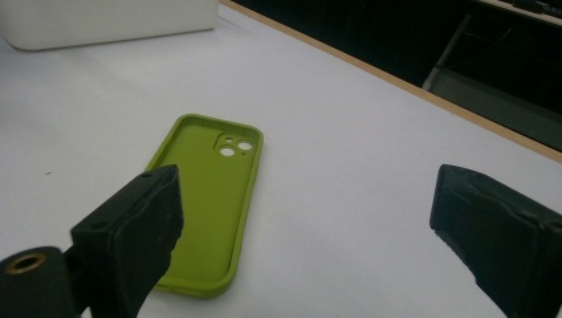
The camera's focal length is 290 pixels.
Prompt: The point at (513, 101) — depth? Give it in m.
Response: 1.45 m.

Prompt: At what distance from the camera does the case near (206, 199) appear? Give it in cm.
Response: 20 cm.

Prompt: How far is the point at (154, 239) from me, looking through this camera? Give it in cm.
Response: 7 cm.

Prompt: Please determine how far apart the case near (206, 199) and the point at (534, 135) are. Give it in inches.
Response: 72 in.

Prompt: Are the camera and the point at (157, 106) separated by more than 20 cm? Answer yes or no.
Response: Yes.

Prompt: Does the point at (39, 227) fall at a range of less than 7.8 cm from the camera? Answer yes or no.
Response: No.

